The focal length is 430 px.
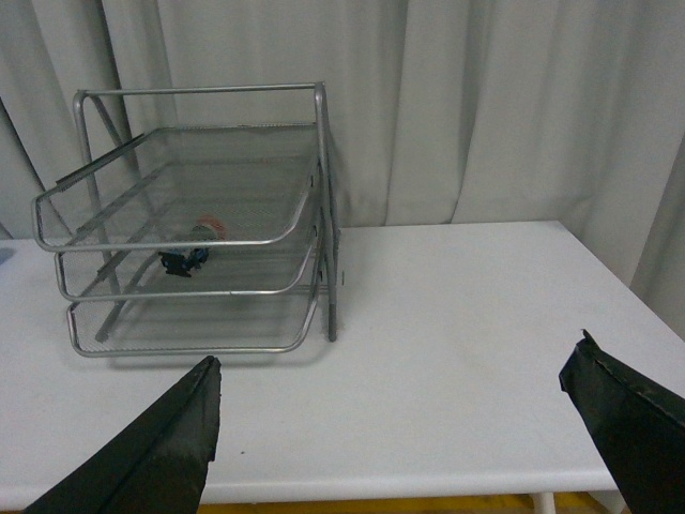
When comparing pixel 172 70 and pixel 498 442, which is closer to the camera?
pixel 498 442

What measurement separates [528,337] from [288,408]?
11.12 inches

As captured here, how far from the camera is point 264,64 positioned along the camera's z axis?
58.9cm

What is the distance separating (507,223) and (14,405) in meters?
0.721

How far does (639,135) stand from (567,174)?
0.105m

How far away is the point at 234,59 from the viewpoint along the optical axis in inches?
22.98

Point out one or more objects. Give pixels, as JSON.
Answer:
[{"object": "rack", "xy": [193, 224]}, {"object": "button", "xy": [191, 248]}]

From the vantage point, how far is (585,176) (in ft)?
2.213

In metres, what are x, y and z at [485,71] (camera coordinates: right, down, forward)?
(0.196, -0.262, 0.582)

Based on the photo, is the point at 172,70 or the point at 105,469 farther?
the point at 172,70

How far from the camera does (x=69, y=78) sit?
23.45 inches

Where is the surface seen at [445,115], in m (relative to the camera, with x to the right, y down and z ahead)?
(0.149, -0.214, 0.617)

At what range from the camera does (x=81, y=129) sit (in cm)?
48.9

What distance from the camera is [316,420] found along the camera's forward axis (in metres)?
0.401

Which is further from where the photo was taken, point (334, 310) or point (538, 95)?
point (538, 95)

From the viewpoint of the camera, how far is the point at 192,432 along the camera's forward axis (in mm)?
83

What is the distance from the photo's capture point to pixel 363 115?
0.624 meters

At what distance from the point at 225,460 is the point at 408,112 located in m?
0.500
